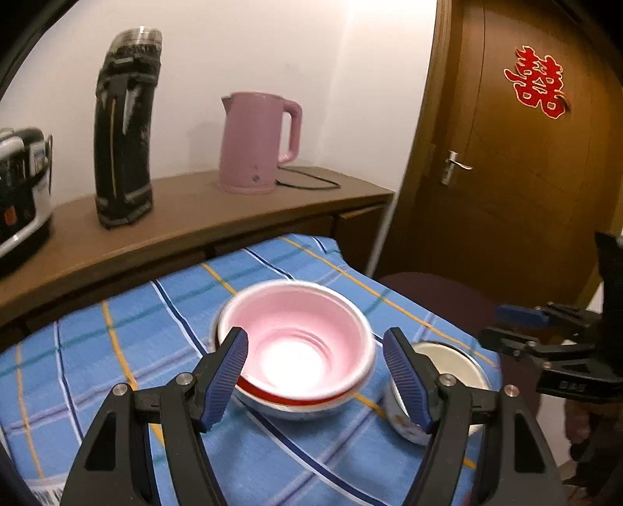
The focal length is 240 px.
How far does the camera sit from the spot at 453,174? 82.3 centimeters
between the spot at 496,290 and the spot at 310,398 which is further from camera the spot at 496,290
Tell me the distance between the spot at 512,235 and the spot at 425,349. 89.8 centimeters
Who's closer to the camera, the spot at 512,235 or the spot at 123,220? the spot at 123,220
